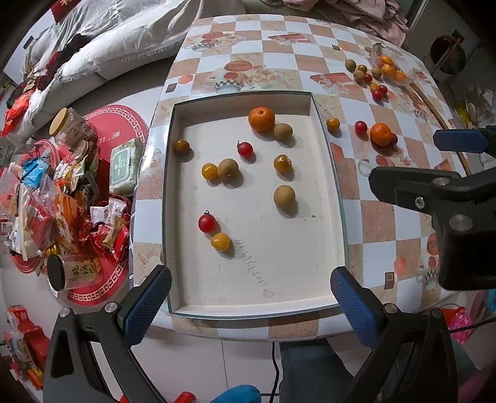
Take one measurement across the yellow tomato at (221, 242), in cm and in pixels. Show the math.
Real size ≈ 2.3 cm
Endpoints: (214, 234), (228, 249)
Size in pixels = sqrt((228 - 214)^2 + (249 - 234)^2) = 21 px
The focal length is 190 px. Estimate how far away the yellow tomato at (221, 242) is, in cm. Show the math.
Distance = focal length * real size / size in pixels = 190 * 2.3 / 21 = 20.8 cm
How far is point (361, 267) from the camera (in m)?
0.222
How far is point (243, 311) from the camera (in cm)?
20.0
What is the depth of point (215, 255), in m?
0.227
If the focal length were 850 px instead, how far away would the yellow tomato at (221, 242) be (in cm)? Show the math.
Distance = focal length * real size / size in pixels = 850 * 2.3 / 21 = 93.1 cm
